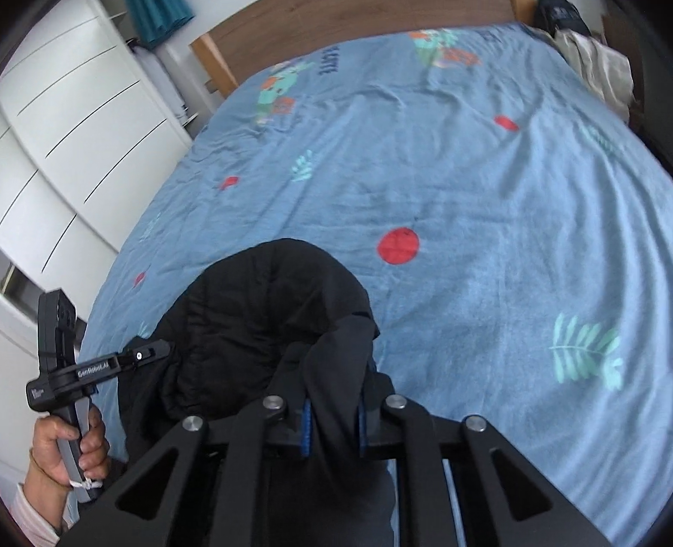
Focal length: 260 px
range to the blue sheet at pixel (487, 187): 10.0in
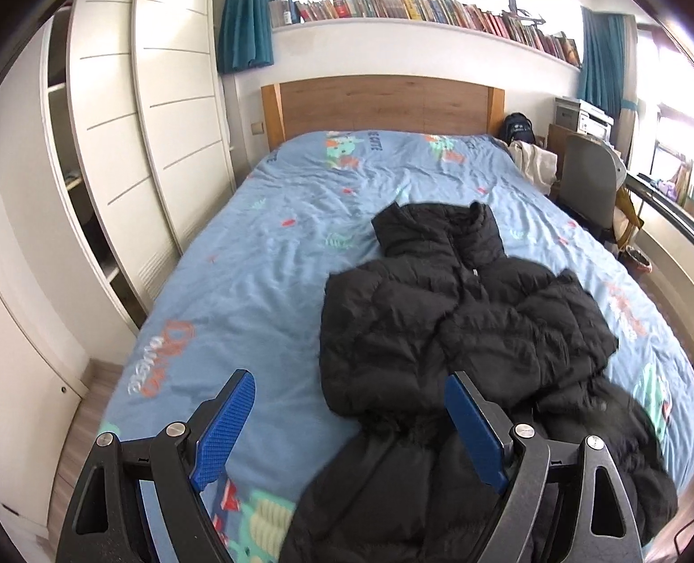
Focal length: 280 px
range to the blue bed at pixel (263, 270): 24.2in
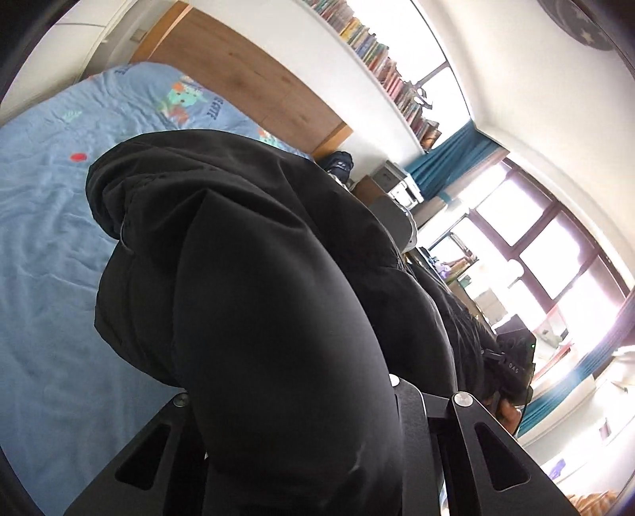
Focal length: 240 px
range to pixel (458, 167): 79.1in
